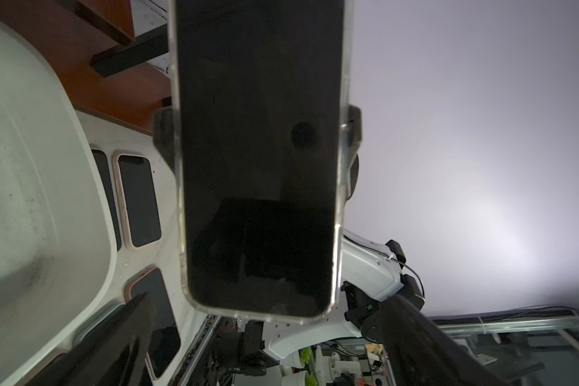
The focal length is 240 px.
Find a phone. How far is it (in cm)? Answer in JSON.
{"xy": [258, 30], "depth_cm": 9.3}
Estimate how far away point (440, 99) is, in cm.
60.3
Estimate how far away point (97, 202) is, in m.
0.274
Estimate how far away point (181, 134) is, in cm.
11.1
